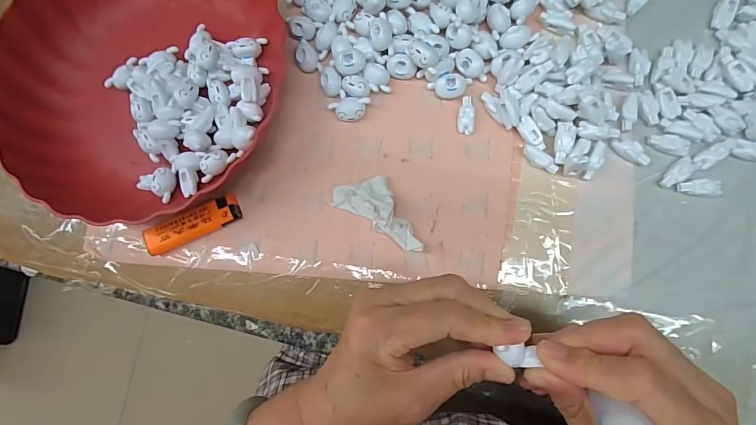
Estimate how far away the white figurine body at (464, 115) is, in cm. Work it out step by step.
Edges: (466, 96), (466, 135)
Physical size ≈ 3.1 cm
Size in the image = 135 - 96 = 39 px
Focal length ≈ 380 px
Distance from the camera = focal length × physical size / size in the image = 380 × 3.1 / 39 = 30.2 cm
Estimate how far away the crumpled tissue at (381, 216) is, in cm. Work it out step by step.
Edges: (333, 190), (424, 246)
Physical size ≈ 8.2 cm
Size in the image = √((424 - 333)² + (246 - 190)²) = 107 px
Distance from the camera = focal length × physical size / size in the image = 380 × 8.2 / 107 = 29.1 cm
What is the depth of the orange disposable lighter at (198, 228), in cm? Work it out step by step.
Edges: (145, 246), (238, 204)
Physical size ≈ 8.5 cm
Size in the image = √((238 - 145)² + (246 - 204)²) = 102 px
Distance from the camera = focal length × physical size / size in the image = 380 × 8.5 / 102 = 31.7 cm
